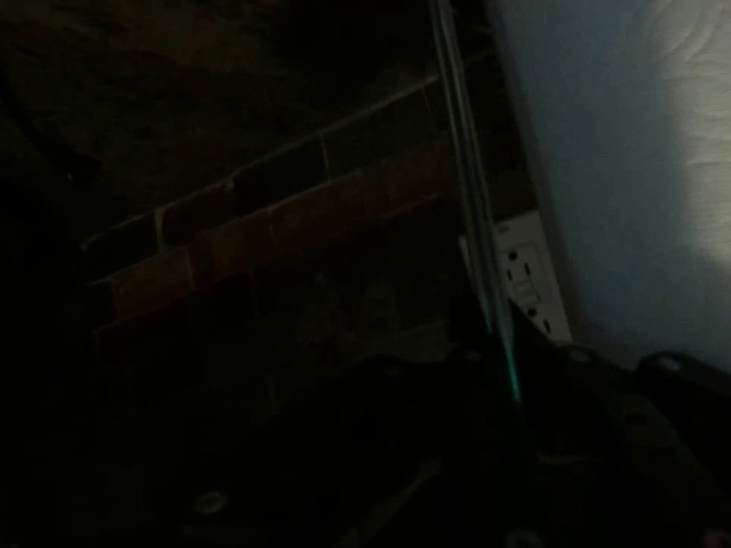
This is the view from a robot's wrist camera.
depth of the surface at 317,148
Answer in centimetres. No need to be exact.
48 centimetres
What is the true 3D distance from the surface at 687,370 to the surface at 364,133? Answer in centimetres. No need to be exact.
37 centimetres
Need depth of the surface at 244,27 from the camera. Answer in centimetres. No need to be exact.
35 centimetres
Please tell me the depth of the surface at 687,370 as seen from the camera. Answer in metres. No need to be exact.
0.12 metres
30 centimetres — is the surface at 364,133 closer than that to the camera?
no
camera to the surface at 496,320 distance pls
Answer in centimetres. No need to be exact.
14 centimetres
